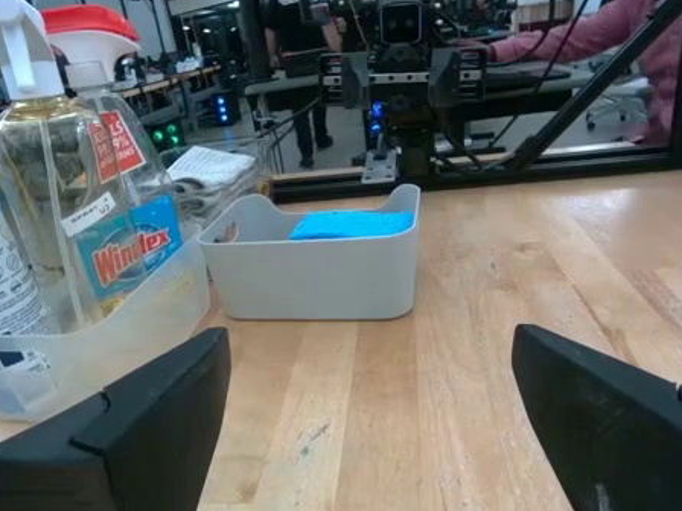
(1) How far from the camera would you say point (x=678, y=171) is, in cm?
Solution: Measured from the camera, point (x=678, y=171) is 68.0 centimetres away.
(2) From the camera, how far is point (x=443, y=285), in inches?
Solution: Point (x=443, y=285) is at a depth of 18.6 inches.
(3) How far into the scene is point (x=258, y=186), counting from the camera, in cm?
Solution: The distance between the lens and point (x=258, y=186) is 70.4 centimetres.
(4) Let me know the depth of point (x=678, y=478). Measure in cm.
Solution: The camera is separated from point (x=678, y=478) by 6.5 centimetres.
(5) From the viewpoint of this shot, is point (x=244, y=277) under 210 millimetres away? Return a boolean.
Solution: False
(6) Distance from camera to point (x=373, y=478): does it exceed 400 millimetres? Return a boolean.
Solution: False
